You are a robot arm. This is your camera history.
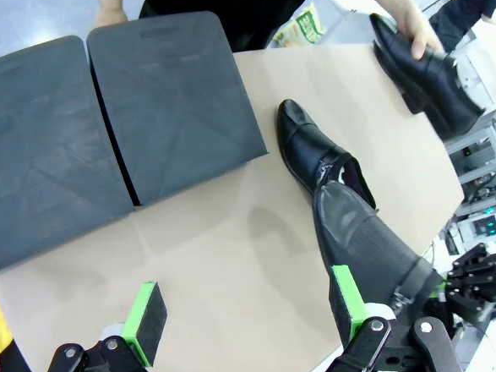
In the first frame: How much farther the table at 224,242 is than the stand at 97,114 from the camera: 12.5 cm.
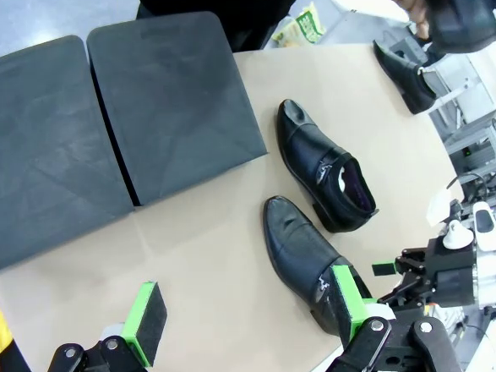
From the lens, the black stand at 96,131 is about 34.2 cm away.
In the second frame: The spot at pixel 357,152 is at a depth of 66.4 cm.
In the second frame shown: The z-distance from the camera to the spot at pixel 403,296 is 32.0 cm.
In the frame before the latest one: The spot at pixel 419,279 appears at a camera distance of 29.5 cm.
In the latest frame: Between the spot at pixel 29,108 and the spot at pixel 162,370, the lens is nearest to the spot at pixel 29,108.
